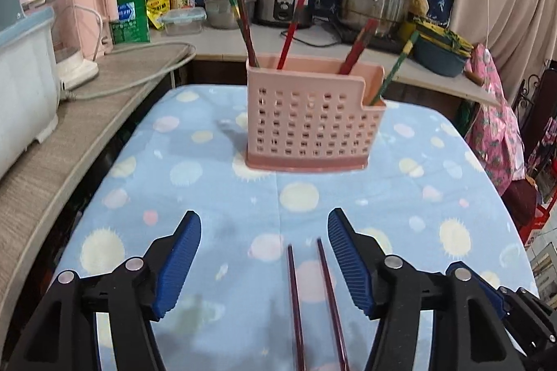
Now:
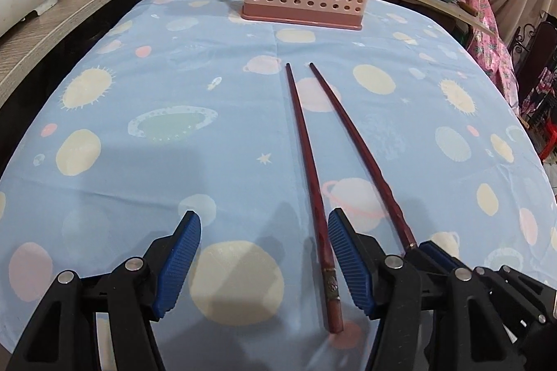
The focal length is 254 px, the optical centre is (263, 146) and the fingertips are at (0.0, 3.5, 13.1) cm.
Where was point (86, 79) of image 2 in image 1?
[99, 244]
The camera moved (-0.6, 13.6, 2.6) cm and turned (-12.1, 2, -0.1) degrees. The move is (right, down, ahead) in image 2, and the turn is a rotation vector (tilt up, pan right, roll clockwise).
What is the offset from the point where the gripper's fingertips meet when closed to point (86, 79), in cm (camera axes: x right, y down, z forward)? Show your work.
Same point in image 1: (99, 244)
Lens distortion: too large to triangulate
Estimated depth ≈ 22.6 cm
Right of the camera ≈ -19.9 cm
Down from the camera ≈ -7.5 cm
Offset = (right, down, depth) - fingertips = (-19.9, -7.5, 22.6) - (0.0, 3.5, 13.1) = (-19.9, -11.0, 9.5) cm
Between the fingers? no
